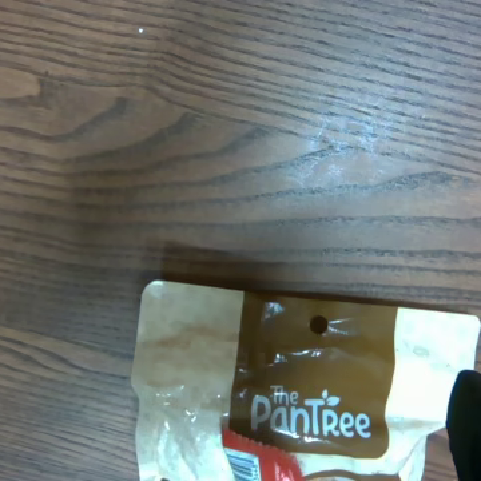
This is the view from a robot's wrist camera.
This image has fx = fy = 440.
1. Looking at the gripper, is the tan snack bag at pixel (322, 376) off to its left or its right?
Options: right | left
right
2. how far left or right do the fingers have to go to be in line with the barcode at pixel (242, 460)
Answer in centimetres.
Right by 1.4 centimetres
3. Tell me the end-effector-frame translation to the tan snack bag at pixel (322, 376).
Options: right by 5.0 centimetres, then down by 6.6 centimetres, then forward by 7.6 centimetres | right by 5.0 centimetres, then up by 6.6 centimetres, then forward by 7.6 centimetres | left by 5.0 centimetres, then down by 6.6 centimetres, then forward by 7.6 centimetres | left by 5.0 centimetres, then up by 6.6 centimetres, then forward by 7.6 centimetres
right by 5.0 centimetres, then down by 6.6 centimetres, then forward by 7.6 centimetres
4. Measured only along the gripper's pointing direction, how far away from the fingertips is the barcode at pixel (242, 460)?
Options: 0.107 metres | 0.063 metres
0.063 metres
